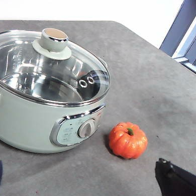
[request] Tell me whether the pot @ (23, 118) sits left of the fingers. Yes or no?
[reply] yes
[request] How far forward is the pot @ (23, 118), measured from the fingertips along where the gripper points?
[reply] 22.4 cm
